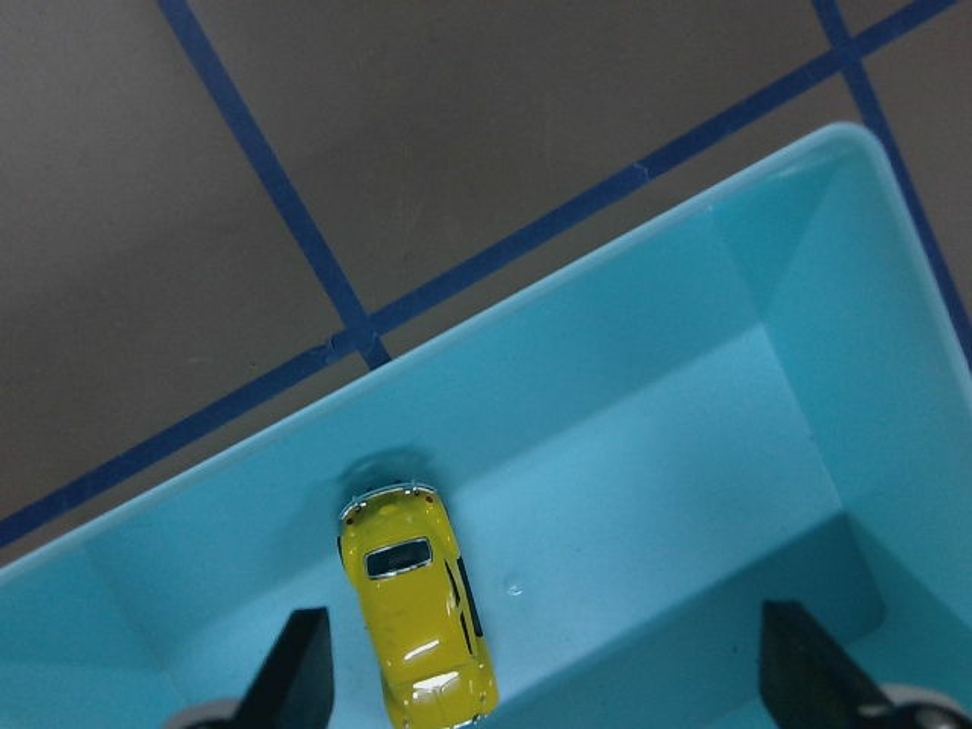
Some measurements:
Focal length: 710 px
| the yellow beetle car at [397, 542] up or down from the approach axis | down |
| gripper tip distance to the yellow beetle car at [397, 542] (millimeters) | 125 |
